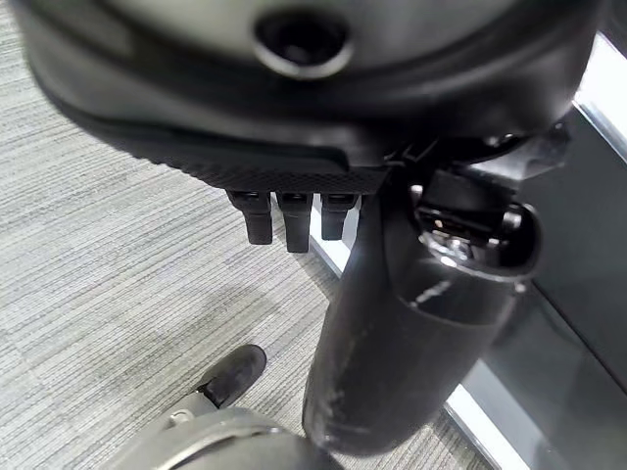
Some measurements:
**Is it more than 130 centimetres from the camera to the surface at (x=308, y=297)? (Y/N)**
N

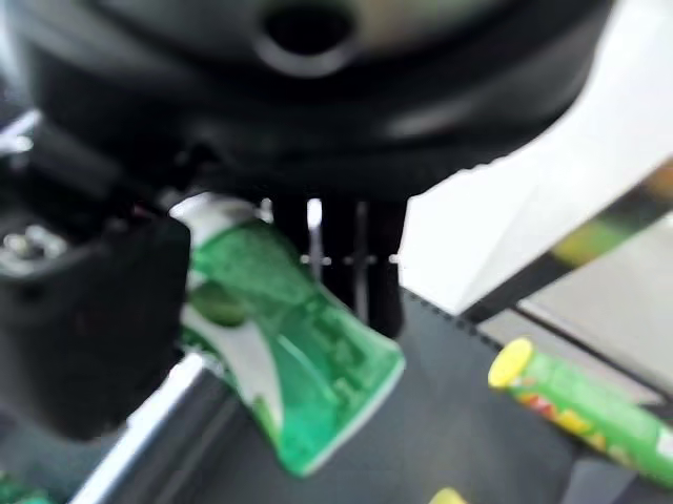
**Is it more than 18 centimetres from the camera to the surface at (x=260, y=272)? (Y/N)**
N

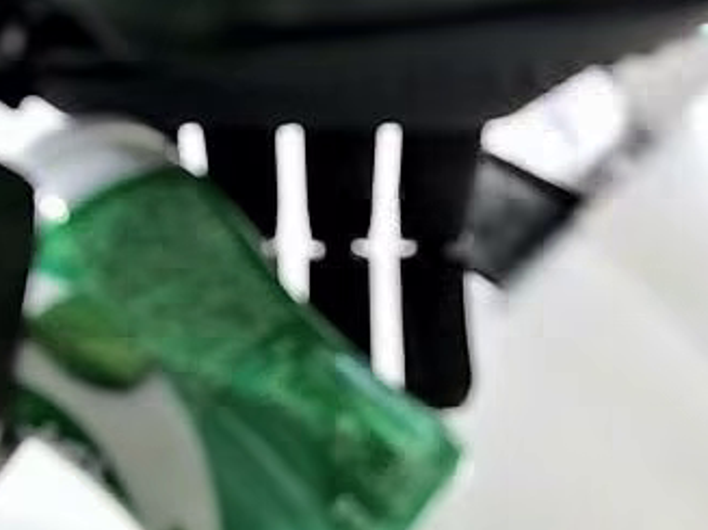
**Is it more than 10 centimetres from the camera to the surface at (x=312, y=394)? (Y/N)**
N

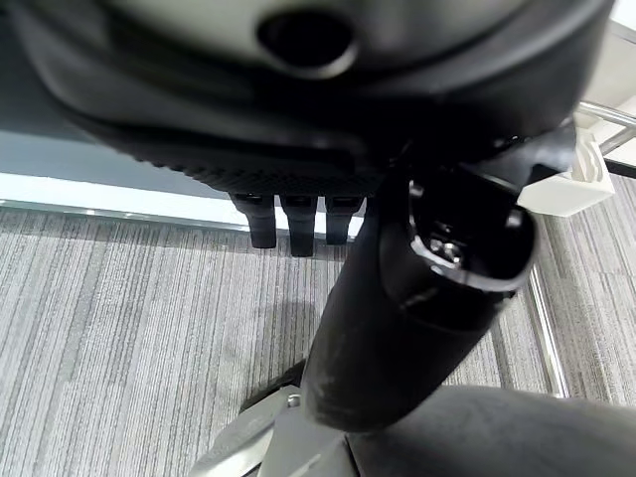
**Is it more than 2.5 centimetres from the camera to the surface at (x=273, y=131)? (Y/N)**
Y

